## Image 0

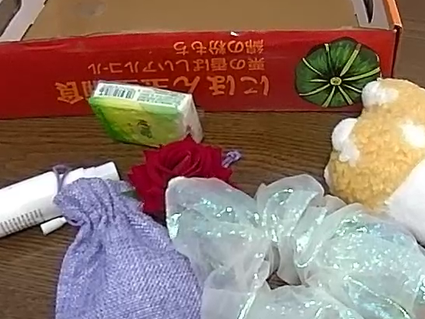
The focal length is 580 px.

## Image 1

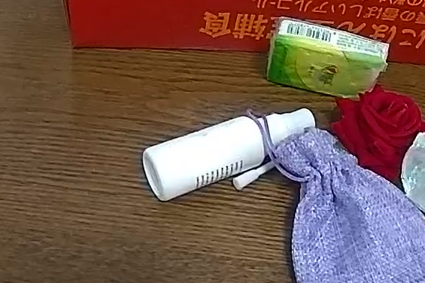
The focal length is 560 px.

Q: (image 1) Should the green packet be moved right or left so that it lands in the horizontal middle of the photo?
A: left
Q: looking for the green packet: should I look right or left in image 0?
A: left
